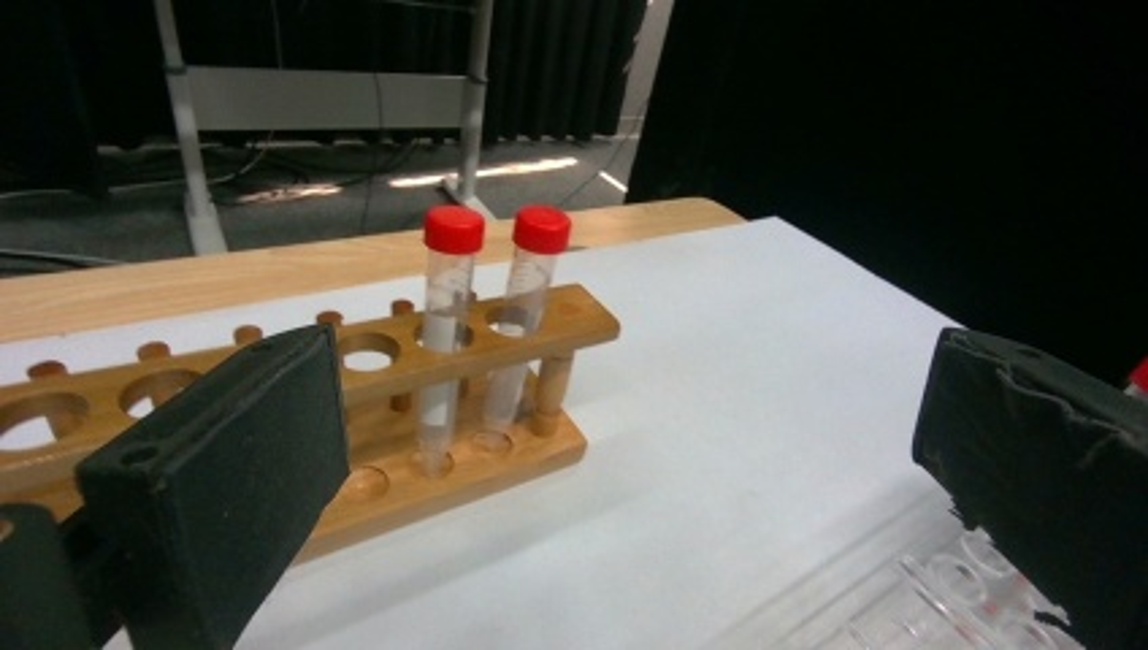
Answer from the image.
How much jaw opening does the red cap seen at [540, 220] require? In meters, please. 0.020 meters
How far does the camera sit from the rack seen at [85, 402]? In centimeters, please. 16.8 centimeters
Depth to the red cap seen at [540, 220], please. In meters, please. 0.212 meters
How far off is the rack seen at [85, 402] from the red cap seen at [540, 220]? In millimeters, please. 149 millimeters
